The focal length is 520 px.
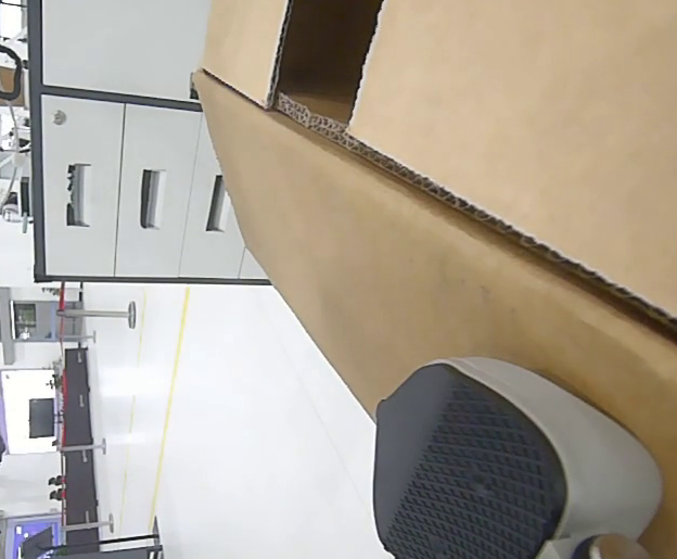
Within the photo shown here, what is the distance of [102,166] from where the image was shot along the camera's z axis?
0.87 m

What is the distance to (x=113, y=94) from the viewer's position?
818mm

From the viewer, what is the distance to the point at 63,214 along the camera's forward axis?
0.89 meters

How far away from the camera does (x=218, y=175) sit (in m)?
0.99

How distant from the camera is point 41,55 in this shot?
738 mm

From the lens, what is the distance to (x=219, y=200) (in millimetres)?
1020

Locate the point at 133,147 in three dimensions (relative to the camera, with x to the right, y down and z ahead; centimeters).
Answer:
(-35.4, -22.2, 88.1)

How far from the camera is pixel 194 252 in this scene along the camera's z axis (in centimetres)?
104.9

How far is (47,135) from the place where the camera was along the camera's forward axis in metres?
0.81

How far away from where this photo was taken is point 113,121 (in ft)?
2.76

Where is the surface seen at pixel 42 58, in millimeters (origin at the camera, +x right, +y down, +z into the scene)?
(-448, -336, 743)
